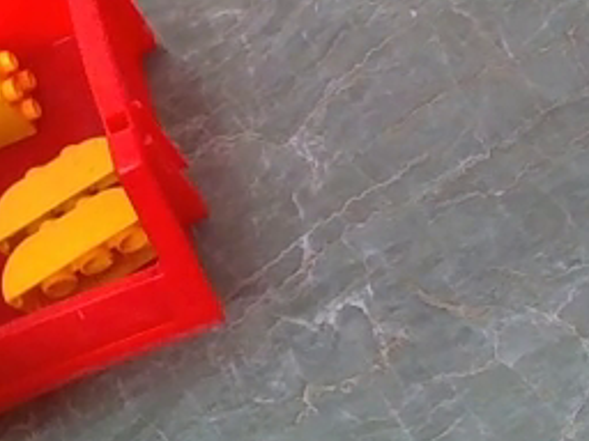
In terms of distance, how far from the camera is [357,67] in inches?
14.67

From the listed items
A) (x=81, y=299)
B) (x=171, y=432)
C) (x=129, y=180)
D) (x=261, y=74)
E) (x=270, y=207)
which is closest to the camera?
(x=129, y=180)

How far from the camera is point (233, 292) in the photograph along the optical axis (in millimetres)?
350

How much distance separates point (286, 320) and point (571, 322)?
0.103 metres

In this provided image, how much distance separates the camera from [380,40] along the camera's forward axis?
0.375 metres

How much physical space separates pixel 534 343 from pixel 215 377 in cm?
11.7

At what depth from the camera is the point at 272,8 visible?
39.6cm

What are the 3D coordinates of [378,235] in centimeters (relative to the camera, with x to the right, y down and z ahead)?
(3.2, 0.5, 34.2)

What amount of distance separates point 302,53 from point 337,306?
0.374 feet

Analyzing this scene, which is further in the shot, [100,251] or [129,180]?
[100,251]

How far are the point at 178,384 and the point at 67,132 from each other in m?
0.126

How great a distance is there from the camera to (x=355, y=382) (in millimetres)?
324

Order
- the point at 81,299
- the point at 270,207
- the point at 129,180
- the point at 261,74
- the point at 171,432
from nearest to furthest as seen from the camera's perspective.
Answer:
the point at 129,180, the point at 81,299, the point at 171,432, the point at 270,207, the point at 261,74

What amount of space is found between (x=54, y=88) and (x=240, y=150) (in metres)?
0.098

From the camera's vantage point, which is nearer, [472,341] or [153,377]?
[472,341]

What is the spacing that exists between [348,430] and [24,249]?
5.36 inches

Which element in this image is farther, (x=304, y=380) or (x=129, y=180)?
(x=304, y=380)

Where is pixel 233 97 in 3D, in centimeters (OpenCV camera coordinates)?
(-2.6, -5.3, 38.4)

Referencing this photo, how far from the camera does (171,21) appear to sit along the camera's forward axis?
1.342ft

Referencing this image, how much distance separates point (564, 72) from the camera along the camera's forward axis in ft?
1.136

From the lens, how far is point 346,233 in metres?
0.347

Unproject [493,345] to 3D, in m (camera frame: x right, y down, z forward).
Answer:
(0.070, 0.044, 0.315)

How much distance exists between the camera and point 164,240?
0.995ft
